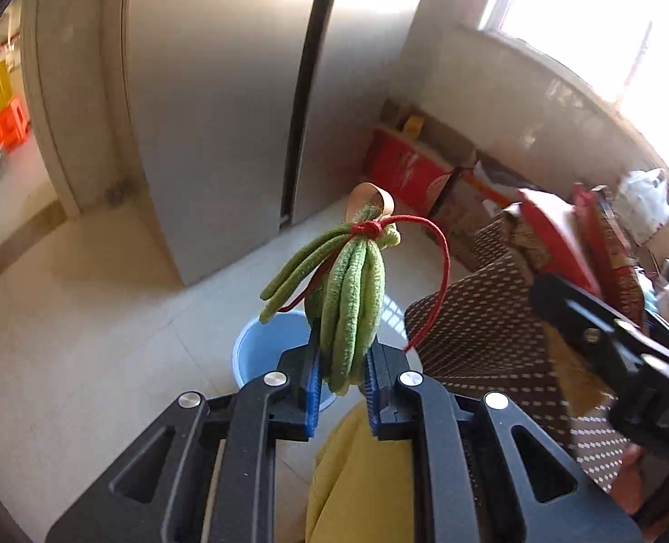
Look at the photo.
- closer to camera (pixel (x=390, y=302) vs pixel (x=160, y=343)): pixel (x=160, y=343)
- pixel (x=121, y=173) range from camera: 0.981 metres
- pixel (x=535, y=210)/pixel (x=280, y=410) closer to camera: pixel (x=280, y=410)
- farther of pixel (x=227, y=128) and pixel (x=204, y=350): pixel (x=204, y=350)
